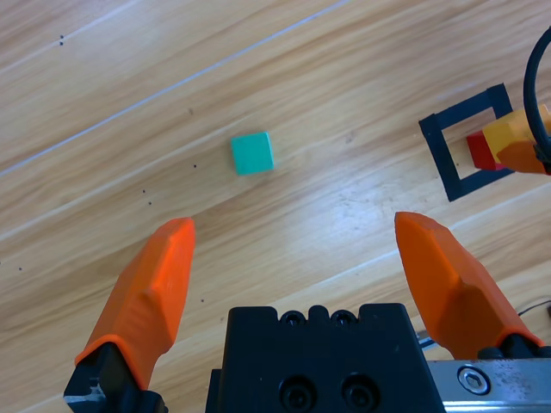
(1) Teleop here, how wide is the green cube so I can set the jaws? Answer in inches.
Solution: 1.7 inches
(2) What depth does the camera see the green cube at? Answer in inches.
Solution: 13.9 inches
